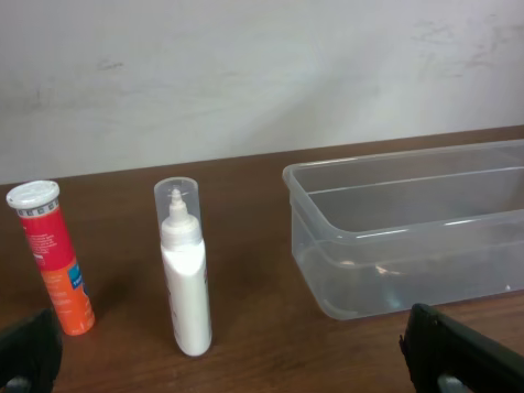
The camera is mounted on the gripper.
[request] How far is the fingertip position from the container near [434, 226]? Answer in inches.
[reply] 9
[request] How far in front of the end effector tip, along its axis, is the white bottle near [182, 236]? Answer in inches.
[reply] 5
[request] How far does the camera sit from the white cap near [32, 194]? Answer in inches.
[reply] 10
[request] hmm, the white bottle near [182, 236]... left of my hand or right?
[reply] left
[request] How far should the hand move laterally to line up with the white cap near [32, 194]? Answer in inches. Use signs: + is right.
[reply] -6
